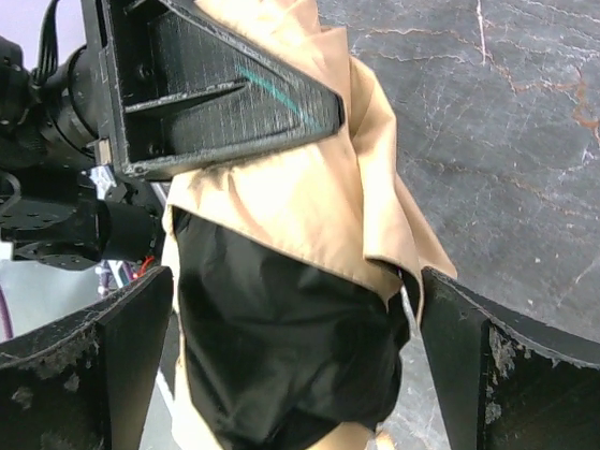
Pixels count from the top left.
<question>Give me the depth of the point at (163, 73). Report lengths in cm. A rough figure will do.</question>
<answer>16 centimeters</answer>
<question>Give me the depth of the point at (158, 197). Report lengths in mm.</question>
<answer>476 millimeters</answer>
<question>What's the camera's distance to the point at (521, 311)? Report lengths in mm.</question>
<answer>260 millimeters</answer>
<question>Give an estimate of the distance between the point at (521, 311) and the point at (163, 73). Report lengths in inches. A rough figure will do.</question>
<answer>10 inches</answer>
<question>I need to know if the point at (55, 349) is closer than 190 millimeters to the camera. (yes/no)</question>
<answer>Yes</answer>
